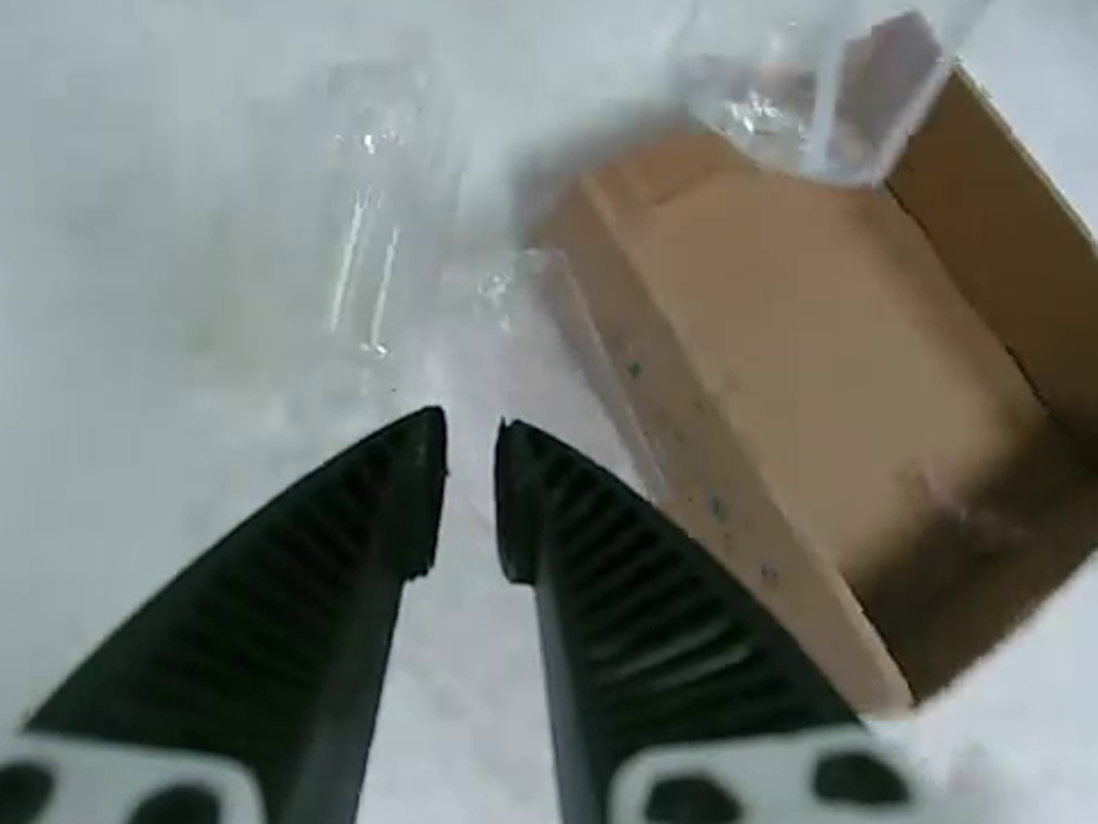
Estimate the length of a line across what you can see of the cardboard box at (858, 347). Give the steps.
True size ≈ 16.6 cm
Opposite edges: (688, 131), (1051, 591)
Size in pixels = √((1051 - 688)² + (591 - 131)²) = 586 px
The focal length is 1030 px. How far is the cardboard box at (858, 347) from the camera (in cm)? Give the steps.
Depth = focal length · true size / size in pixels = 1030 · 16.6 / 586 = 29.2 cm
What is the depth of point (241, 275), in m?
0.29
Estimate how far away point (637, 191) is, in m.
0.32
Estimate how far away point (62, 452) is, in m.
0.26
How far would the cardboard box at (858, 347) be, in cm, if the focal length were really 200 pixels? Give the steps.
Depth = focal length · true size / size in pixels = 200 · 16.6 / 586 = 5.7 cm
